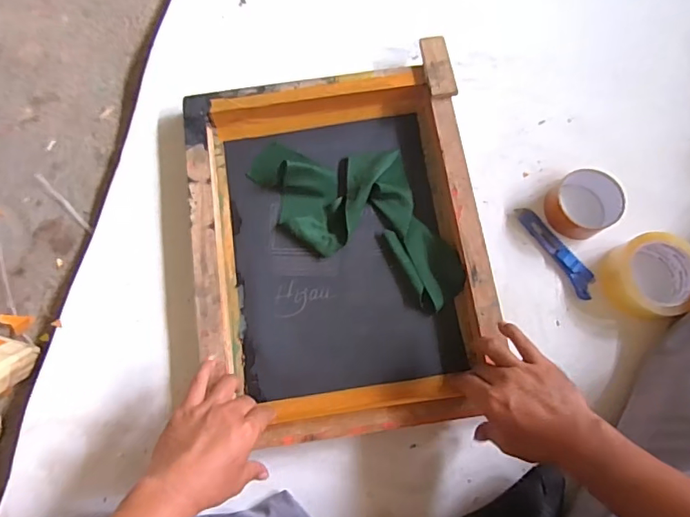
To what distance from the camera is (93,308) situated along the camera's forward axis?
2.054 feet

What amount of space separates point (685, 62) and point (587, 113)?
0.16 meters

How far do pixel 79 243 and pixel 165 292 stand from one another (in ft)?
0.47

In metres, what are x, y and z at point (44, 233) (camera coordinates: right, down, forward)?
(-0.408, -0.035, 0.665)

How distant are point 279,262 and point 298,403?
17.9cm

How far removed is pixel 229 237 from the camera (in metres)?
0.65

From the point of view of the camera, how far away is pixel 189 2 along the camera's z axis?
28.01 inches

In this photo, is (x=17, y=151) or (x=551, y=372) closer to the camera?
(x=551, y=372)

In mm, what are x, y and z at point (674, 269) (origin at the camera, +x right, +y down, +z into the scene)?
(405, 14, 600)

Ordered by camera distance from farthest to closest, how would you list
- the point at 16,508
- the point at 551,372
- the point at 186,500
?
the point at 16,508 → the point at 551,372 → the point at 186,500

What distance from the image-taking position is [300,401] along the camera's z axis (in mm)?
594

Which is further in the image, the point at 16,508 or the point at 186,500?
the point at 16,508

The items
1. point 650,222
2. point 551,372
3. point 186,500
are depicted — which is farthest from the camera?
point 650,222

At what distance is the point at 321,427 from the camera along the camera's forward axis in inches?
21.98

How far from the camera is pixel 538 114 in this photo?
2.246 ft

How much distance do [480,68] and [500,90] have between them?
4.6cm

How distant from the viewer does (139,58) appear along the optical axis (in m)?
0.71

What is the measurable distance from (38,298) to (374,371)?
1.488ft

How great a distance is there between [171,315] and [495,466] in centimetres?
43.6

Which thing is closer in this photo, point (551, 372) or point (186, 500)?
point (186, 500)

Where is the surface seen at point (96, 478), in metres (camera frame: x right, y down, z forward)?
(-0.289, 0.256, 0.570)

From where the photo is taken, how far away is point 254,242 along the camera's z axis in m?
0.64

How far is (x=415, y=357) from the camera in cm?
60.9
